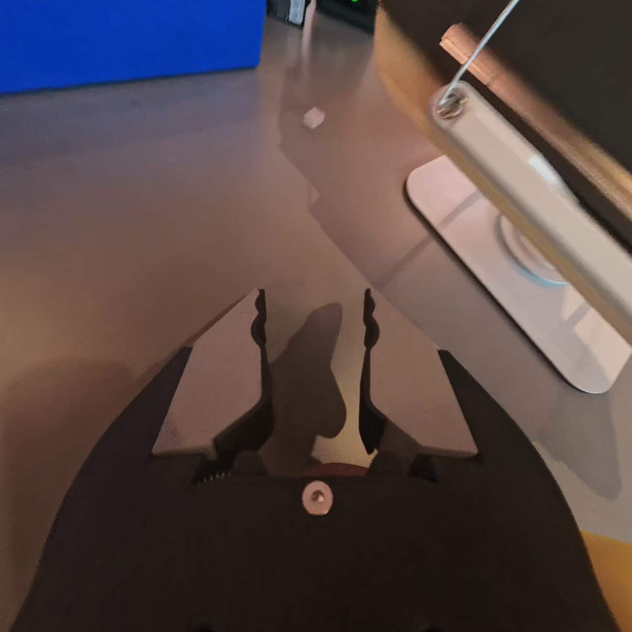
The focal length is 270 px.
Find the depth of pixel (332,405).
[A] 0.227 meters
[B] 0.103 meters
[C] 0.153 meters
C
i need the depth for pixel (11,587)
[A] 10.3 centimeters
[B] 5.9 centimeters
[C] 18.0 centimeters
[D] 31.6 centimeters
A
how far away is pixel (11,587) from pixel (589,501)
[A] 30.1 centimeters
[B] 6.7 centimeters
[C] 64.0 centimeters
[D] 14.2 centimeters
A
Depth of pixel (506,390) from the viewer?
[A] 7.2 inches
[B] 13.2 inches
A
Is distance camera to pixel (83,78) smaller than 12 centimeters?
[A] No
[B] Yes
A
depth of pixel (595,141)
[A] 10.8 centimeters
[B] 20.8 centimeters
A
